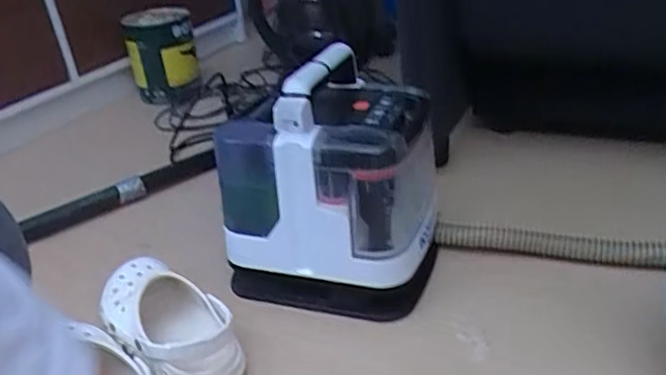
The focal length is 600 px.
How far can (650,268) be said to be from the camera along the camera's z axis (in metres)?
0.718

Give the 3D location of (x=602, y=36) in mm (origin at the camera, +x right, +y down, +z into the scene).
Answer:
(282, -157, 623)

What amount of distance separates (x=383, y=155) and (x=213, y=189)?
1.240 ft

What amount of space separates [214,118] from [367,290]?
21.20 inches

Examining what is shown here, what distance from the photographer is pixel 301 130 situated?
61.1 cm

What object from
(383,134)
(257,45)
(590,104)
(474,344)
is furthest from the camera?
(257,45)

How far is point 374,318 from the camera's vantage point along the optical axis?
693mm

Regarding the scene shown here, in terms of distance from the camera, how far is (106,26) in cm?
117.4

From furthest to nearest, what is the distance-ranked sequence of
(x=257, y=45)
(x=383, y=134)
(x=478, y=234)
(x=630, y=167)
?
(x=257, y=45) → (x=630, y=167) → (x=478, y=234) → (x=383, y=134)

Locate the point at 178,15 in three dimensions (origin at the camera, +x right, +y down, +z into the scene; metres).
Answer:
(-0.301, -0.336, 1.165)

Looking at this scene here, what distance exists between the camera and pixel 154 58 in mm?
1214

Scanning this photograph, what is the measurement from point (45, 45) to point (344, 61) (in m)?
0.784

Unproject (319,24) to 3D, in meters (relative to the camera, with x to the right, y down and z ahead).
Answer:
(-0.027, -0.320, 1.172)

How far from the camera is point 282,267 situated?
0.695m

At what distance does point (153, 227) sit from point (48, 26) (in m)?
0.569

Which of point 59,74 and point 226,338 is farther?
point 59,74

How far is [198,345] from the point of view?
60.6 cm

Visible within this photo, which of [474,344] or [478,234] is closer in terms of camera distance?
[474,344]

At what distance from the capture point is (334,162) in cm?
59.9

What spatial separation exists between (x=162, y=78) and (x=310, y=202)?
70.4cm

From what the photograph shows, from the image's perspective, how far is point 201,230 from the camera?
0.858 meters

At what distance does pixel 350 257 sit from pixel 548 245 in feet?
0.878

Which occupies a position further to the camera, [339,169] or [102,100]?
[102,100]
